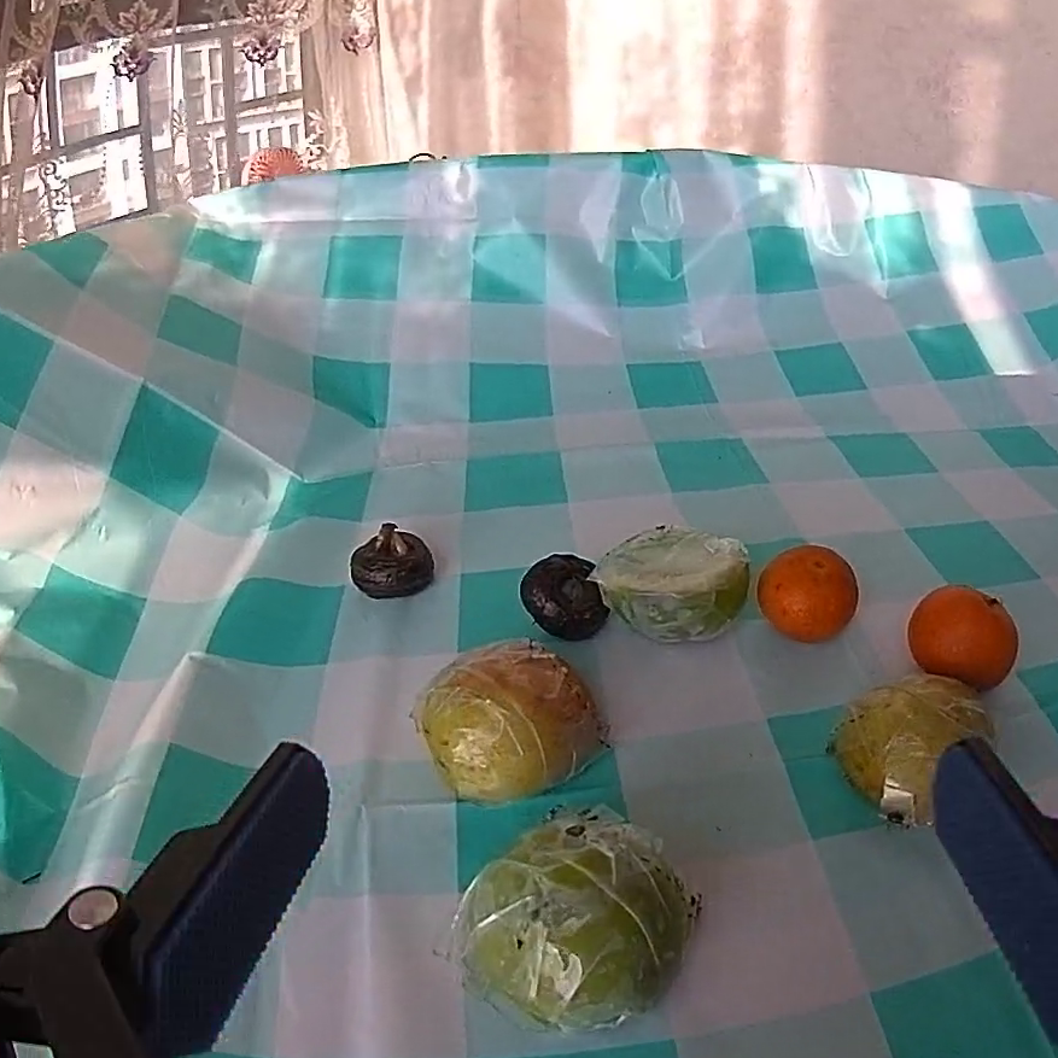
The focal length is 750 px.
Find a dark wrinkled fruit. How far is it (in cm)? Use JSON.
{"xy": [559, 595], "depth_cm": 29.5}
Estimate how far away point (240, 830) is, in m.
0.079
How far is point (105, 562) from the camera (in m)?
0.311
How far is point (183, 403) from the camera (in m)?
0.348
